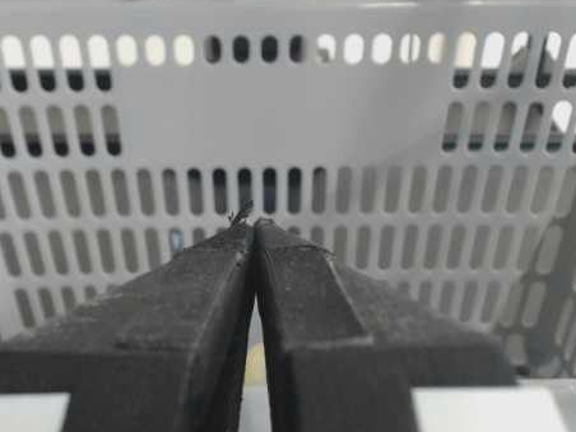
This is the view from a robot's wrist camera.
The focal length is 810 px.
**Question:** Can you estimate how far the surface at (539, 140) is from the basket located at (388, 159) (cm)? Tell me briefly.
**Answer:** From the basket located at (388, 159) to the surface at (539, 140) it is 9.9 centimeters.

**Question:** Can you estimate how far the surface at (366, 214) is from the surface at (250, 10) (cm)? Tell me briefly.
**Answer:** From the surface at (250, 10) to the surface at (366, 214) it is 16.4 centimeters.

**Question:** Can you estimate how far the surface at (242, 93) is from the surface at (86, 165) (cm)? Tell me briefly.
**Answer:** From the surface at (86, 165) to the surface at (242, 93) it is 11.0 centimeters.

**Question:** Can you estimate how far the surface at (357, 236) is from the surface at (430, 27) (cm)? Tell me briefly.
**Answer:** From the surface at (430, 27) to the surface at (357, 236) it is 15.1 centimeters.

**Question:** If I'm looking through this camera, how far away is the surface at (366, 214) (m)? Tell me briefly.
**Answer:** The estimated depth of the surface at (366, 214) from the camera is 0.541 meters.

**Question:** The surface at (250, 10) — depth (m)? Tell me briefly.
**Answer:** The surface at (250, 10) lies at roughly 0.447 meters from the camera.

